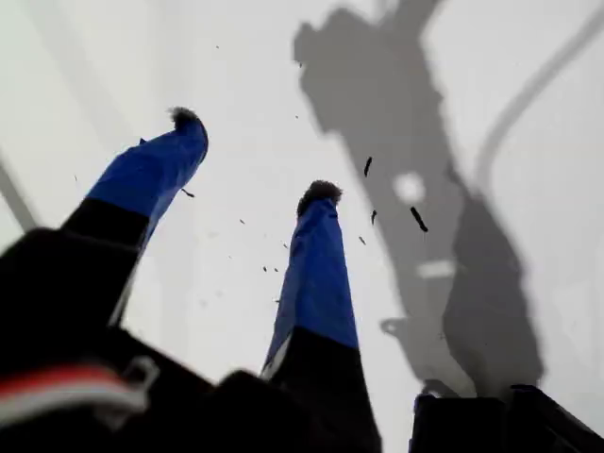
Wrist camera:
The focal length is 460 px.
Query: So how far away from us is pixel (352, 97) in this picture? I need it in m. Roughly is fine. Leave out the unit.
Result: 0.21
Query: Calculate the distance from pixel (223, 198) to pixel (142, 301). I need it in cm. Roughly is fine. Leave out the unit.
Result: 12
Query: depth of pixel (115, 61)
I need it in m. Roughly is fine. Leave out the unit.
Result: 0.25
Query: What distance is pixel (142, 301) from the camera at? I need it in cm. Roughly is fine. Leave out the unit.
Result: 34
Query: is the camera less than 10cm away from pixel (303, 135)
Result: no
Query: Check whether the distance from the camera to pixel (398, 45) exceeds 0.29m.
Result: no
